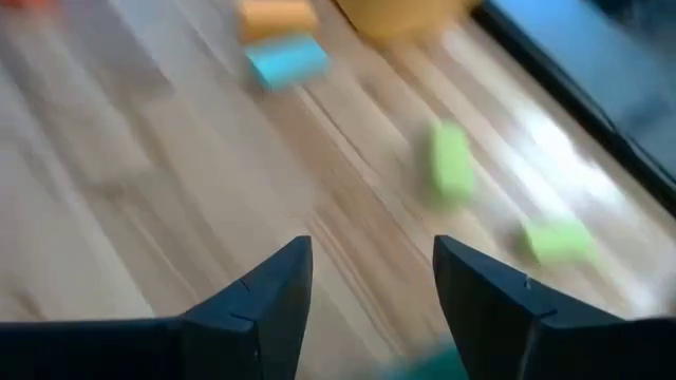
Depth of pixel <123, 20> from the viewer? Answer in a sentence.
The distance from the camera to pixel <123, 20> is 27.5 cm.
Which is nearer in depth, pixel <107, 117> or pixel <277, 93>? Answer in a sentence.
Between pixel <107, 117> and pixel <277, 93>, the one more in the foreground is pixel <107, 117>.
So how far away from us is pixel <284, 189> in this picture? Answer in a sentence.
Looking through the camera, pixel <284, 189> is about 25.0 cm away.
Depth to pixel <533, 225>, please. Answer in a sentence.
In this image, the depth of pixel <533, 225> is roughly 27.7 cm.
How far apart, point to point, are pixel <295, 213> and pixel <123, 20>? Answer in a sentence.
The real-world distance between pixel <295, 213> and pixel <123, 20> is approximately 21.3 cm.
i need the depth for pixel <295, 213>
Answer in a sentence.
From where the picture was taken, pixel <295, 213> is about 24.5 cm away.
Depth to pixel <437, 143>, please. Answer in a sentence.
From where the picture was taken, pixel <437, 143> is about 26.5 cm away.
